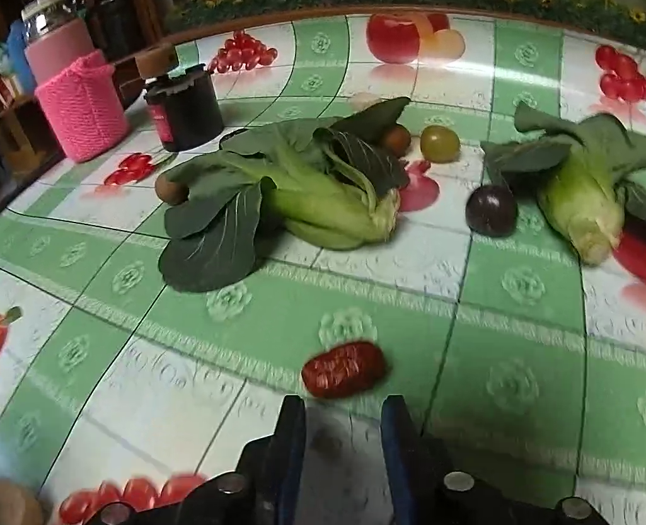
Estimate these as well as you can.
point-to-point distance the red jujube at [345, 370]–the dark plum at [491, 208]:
10.9 centimetres.
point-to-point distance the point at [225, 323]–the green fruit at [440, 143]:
16.4 centimetres.
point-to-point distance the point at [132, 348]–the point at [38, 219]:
22.4 centimetres.
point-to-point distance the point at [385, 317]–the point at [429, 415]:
4.5 centimetres.
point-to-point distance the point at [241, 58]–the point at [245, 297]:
33.2 centimetres.
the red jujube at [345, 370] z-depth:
12.5 centimetres.
